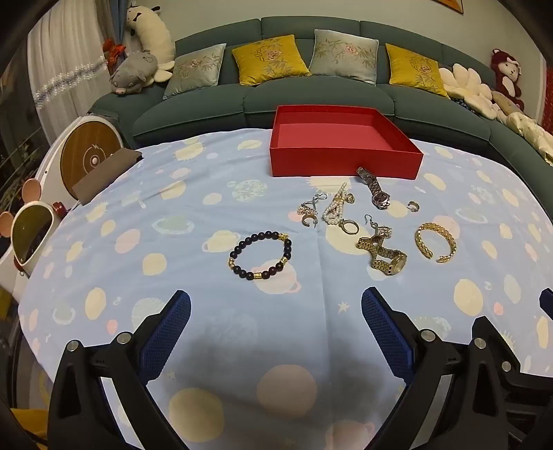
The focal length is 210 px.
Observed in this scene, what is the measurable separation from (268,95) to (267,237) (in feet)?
2.84

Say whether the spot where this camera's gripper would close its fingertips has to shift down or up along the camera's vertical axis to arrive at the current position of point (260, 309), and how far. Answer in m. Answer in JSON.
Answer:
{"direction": "down", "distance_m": 0.034}

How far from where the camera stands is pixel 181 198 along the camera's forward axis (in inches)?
12.08

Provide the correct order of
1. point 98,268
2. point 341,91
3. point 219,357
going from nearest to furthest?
point 219,357 → point 98,268 → point 341,91

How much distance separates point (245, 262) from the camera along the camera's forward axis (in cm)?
21.9

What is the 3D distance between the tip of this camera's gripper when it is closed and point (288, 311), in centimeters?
6.2

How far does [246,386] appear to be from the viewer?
0.452 feet

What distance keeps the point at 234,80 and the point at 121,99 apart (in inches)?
29.06

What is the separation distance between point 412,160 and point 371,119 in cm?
23.5

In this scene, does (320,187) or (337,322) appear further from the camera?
(320,187)

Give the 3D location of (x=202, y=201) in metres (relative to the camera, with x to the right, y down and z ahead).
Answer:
(-0.110, -0.045, 0.296)

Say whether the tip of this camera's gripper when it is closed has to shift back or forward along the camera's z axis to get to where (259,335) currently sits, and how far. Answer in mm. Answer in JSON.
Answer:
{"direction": "forward", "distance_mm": 37}

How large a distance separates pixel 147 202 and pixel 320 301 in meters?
0.31

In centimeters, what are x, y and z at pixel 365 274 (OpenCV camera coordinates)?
(8.6, 4.1, 19.7)

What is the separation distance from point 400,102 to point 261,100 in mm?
657

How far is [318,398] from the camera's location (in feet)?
0.41

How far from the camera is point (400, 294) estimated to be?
0.582 feet

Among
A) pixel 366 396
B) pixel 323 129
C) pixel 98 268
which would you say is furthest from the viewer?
pixel 323 129

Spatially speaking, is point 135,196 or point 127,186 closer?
point 135,196

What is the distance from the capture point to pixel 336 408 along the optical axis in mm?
119

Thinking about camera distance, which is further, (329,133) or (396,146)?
(329,133)

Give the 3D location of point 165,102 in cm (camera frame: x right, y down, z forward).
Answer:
(-66.6, -76.7, 97.0)

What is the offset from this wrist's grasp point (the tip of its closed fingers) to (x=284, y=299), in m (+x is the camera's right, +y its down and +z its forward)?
(0.007, 0.026, 0.059)

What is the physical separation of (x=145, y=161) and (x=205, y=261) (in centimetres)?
36.9

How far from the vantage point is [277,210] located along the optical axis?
0.883 ft

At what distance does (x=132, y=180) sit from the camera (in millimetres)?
372

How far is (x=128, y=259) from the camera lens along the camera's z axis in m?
0.23
